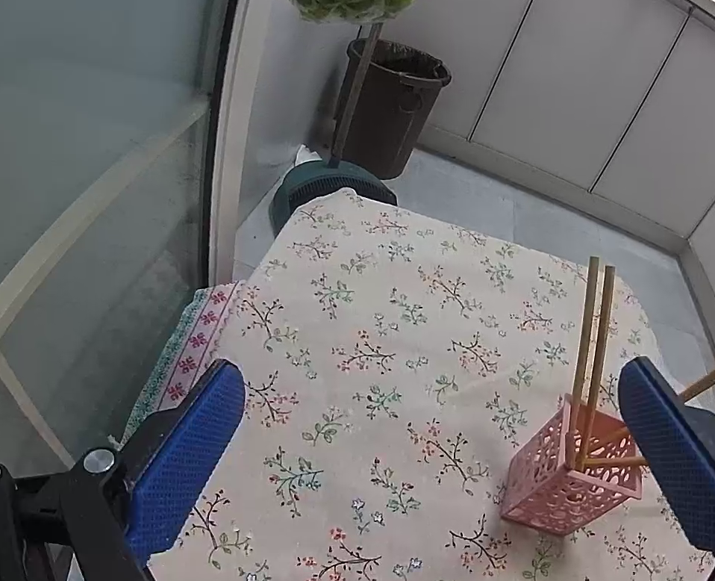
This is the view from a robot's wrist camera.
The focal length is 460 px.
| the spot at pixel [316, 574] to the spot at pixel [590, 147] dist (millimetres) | 1273 |
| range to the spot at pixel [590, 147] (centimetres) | 115.7 |
